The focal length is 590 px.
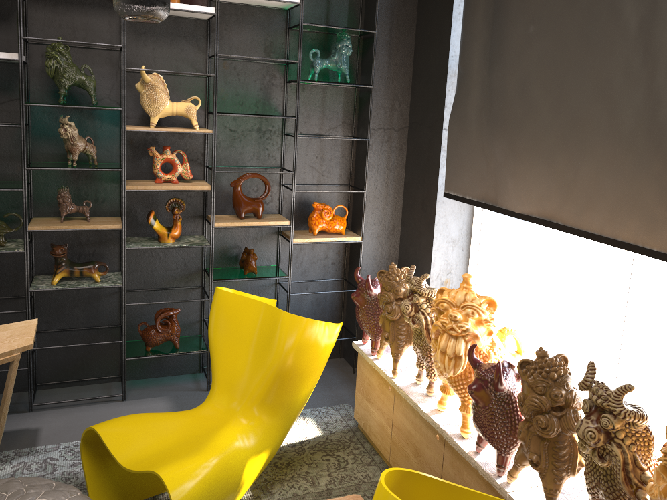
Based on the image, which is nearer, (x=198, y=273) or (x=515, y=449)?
(x=515, y=449)

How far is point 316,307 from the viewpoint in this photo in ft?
13.9

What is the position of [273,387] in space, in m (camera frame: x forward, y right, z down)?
(2.67, -0.27, 0.61)

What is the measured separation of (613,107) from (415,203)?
1667mm

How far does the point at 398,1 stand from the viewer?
3708mm

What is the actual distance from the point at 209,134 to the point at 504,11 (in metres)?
1.87

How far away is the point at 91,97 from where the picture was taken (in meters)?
3.18

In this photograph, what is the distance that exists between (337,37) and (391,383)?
2157 mm

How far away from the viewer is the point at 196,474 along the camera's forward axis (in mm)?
2308

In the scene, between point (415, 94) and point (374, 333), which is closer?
point (374, 333)

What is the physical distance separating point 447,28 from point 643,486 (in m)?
2.66

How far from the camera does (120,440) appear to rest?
2492 millimetres

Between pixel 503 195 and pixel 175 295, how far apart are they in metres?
2.13

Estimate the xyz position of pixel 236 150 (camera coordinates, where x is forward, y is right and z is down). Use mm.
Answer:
(3749, -621, -640)

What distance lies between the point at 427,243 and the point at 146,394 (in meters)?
1.97

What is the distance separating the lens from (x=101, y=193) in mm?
3524

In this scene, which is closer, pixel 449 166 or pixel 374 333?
pixel 374 333

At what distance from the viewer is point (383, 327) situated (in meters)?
2.94

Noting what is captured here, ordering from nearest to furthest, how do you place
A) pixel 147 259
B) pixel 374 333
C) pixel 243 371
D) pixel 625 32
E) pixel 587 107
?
pixel 625 32 → pixel 587 107 → pixel 243 371 → pixel 374 333 → pixel 147 259

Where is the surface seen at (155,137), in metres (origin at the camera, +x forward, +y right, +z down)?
(3.55, -1.08, -0.68)

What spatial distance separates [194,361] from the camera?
3.99 meters

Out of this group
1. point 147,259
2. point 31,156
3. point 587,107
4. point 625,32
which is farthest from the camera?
point 147,259

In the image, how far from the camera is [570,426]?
6.13 feet
